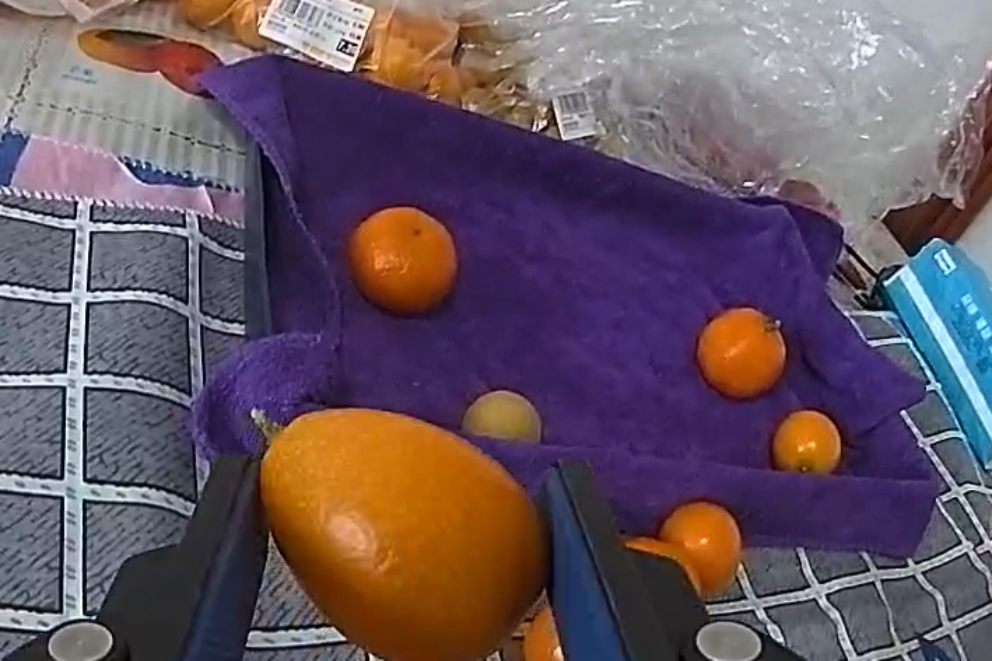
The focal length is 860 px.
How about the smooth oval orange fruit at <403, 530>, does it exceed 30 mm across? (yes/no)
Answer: Yes.
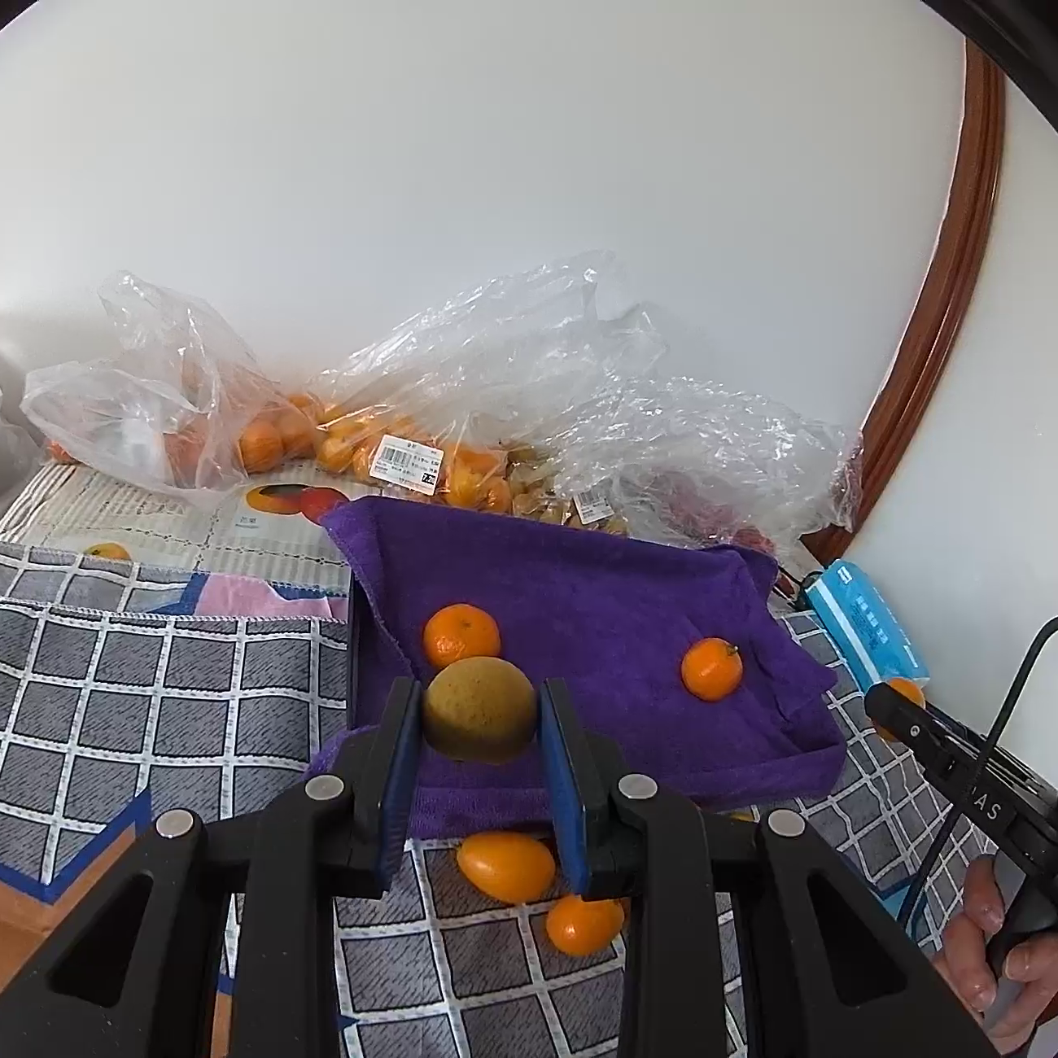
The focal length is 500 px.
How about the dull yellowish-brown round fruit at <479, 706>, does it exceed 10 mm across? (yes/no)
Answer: Yes.
